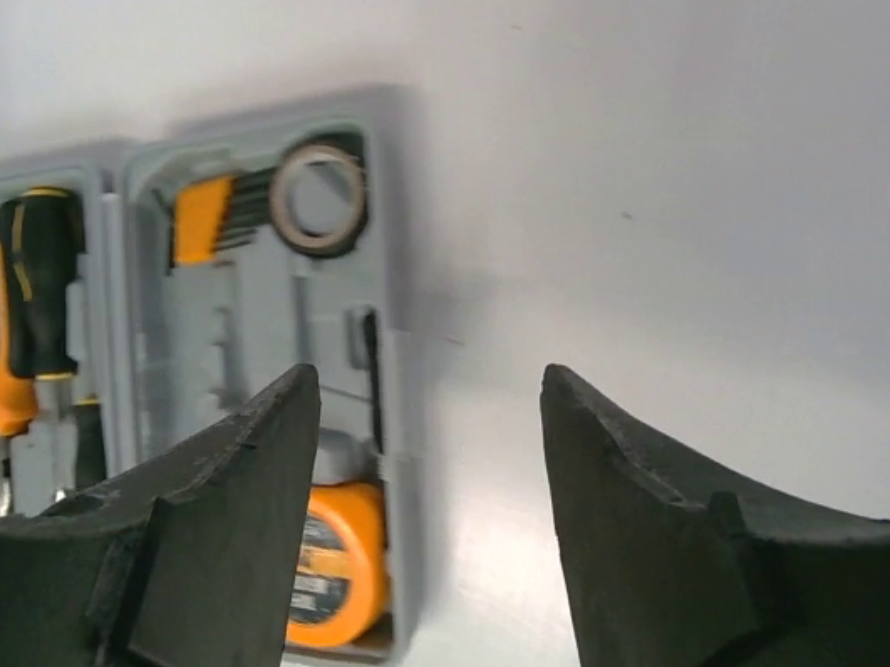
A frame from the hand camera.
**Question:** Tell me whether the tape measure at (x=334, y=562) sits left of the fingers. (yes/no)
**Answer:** Yes

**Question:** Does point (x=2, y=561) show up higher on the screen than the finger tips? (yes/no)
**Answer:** No

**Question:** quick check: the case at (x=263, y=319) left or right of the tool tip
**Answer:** Left

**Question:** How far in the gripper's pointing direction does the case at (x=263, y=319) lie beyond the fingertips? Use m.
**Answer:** 0.072 m

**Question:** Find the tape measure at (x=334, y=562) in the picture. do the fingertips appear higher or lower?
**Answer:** Higher

